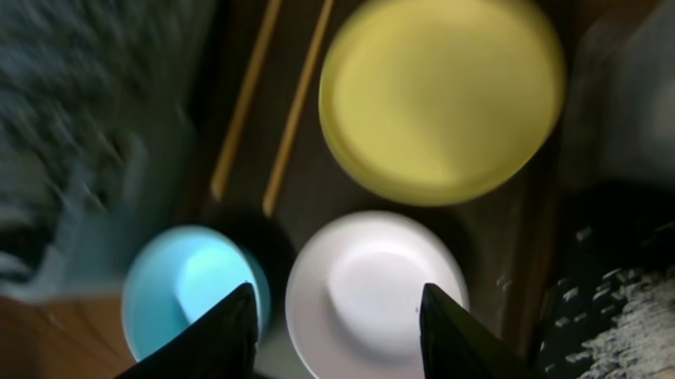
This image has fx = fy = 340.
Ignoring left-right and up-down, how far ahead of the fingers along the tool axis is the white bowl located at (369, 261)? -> 6.0 in
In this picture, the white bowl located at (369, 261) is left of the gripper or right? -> right
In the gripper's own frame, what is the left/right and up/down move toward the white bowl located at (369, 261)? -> 1.1 in to the right and 3.8 in down
